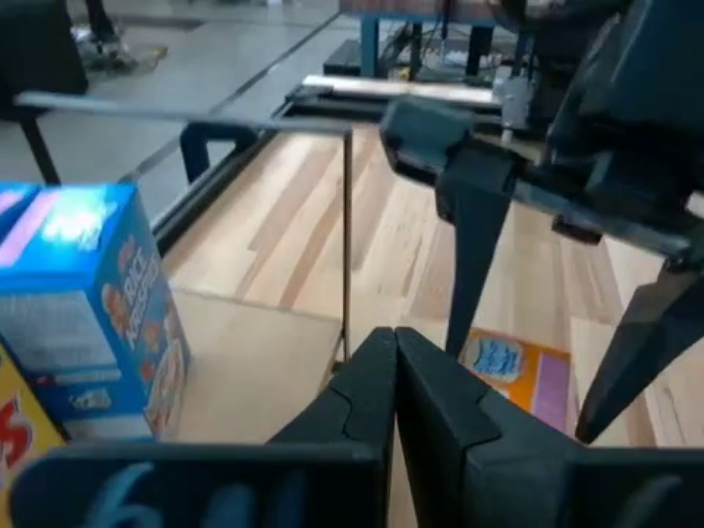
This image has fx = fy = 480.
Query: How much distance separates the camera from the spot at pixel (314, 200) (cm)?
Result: Roughly 53.1 cm.
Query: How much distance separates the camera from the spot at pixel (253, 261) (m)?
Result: I'd estimate 0.445 m.
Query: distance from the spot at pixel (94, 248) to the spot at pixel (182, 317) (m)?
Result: I get 0.149 m.
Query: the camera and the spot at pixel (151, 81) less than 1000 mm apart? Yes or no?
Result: No
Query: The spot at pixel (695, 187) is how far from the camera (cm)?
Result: I'd estimate 16.2 cm.
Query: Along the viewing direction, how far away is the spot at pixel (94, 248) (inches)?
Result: Maybe 7.2 in.
